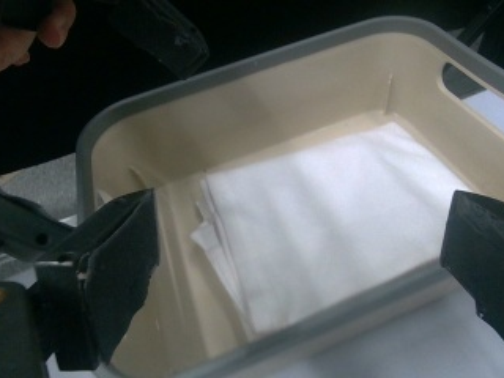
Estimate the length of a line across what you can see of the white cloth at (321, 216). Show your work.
Actual size ≈ 17.3 cm
Edge pixels: (213, 265), (440, 163)
Size in the image = √((440 - 213)² + (265 - 163)²) = 249 px
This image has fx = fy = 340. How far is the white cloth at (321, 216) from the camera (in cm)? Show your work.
Distance from the camera = focal length × actual size / size in the image = 340 × 17.3 / 249 = 23.6 cm
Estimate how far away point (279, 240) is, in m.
0.221
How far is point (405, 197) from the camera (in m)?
0.224
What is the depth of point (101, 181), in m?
0.227
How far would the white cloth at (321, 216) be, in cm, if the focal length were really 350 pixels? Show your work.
Distance from the camera = focal length × actual size / size in the image = 350 × 17.3 / 249 = 24.3 cm
